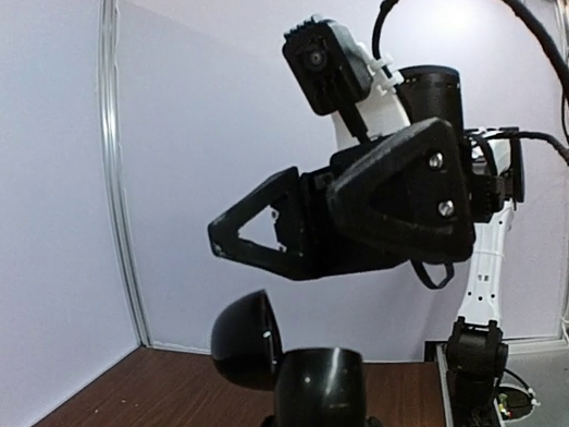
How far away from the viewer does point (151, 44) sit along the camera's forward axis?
2.615 feet

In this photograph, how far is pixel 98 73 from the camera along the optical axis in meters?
0.816

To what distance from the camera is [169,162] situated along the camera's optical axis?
81.1 centimetres

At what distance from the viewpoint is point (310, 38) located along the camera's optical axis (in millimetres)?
183

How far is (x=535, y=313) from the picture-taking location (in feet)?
1.965

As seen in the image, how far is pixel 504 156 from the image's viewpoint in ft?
1.428

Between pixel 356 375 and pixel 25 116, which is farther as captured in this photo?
pixel 25 116

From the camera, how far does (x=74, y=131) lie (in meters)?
0.747

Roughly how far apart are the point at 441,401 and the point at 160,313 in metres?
0.684

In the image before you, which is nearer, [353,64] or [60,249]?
[353,64]

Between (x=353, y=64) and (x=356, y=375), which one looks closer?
(x=356, y=375)

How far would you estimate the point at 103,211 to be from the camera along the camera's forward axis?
830mm

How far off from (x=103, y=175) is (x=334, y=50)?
81.5 centimetres

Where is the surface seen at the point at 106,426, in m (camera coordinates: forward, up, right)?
(0.513, -0.359, -0.321)

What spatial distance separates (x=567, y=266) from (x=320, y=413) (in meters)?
0.747

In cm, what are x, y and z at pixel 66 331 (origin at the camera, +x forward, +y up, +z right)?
(66.7, -24.1, -47.4)

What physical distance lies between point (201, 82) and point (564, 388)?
92.4cm

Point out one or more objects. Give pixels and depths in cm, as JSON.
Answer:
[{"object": "black round charging case", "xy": [320, 412], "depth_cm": 6.7}]
